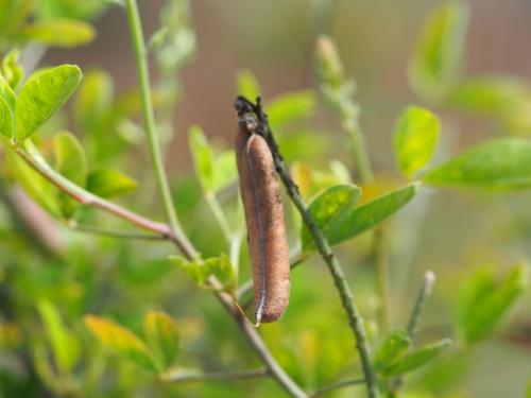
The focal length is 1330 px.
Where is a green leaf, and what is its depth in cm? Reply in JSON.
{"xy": [358, 215], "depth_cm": 25.4}
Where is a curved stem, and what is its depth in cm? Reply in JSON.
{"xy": [211, 376], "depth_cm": 27.6}
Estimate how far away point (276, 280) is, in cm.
22.4
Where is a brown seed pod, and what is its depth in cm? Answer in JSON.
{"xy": [263, 224], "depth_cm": 22.7}
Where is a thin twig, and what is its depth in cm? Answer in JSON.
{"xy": [416, 316], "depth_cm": 26.3}
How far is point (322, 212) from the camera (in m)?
0.248
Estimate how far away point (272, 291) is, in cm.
22.3
